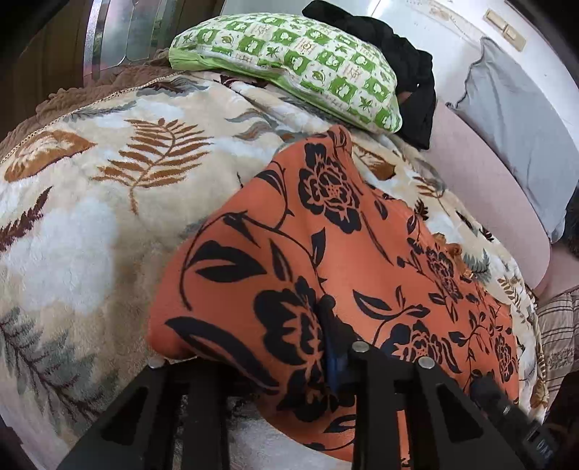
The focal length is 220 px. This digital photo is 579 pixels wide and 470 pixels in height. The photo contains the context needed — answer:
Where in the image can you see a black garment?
(409, 72)

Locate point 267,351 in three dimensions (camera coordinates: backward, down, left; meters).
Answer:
(-0.069, 0.035, 0.007)

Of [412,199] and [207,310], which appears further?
[412,199]

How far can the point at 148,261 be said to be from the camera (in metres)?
0.117

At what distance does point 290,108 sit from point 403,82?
0.342 metres

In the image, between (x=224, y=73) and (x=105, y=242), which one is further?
(x=224, y=73)

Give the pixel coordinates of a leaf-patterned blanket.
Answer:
(91, 203)

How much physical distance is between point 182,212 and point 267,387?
13.3 cm

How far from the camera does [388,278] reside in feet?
0.495

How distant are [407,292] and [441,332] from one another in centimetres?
5.4

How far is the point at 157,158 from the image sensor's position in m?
0.174

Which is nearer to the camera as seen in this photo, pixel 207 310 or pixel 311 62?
pixel 207 310

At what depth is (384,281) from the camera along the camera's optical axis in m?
0.146

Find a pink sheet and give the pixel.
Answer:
(481, 188)

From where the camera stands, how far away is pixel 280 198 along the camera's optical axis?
0.117 meters

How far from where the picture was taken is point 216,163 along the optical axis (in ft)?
0.634

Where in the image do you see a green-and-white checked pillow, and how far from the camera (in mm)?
[290, 62], 279 mm

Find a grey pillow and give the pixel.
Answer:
(518, 119)

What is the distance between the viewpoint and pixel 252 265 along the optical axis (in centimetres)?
8.4

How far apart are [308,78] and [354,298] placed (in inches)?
14.14

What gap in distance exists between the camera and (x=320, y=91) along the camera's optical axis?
1.006 feet

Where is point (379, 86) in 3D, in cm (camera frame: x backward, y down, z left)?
(-27.9, -27.5, -15.5)
